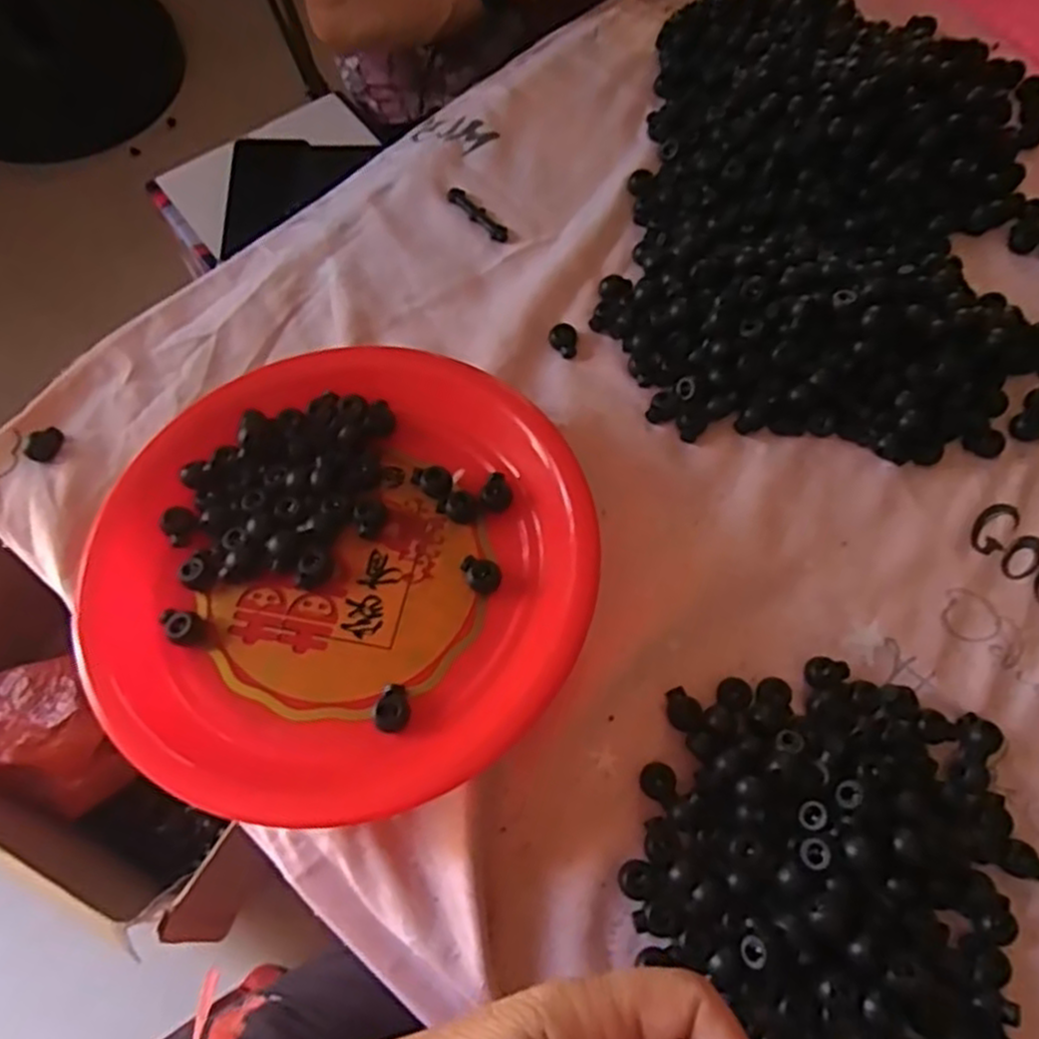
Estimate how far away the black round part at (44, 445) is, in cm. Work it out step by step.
Edges: (24, 445), (63, 445)
Actual size ≈ 2.3 cm
Size in the image = 63 - 24 = 39 px
Focal length ≈ 750 px
Depth = focal length × actual size / size in the image = 750 × 2.3 / 39 = 44.2 cm
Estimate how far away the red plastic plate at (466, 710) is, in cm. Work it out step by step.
Edges: (76, 588), (596, 585)
Actual size ≈ 28.1 cm
Size in the image = √((596 - 76)² + (588 - 585)²) = 520 px
Depth = focal length × actual size / size in the image = 750 × 28.1 / 520 = 40.5 cm
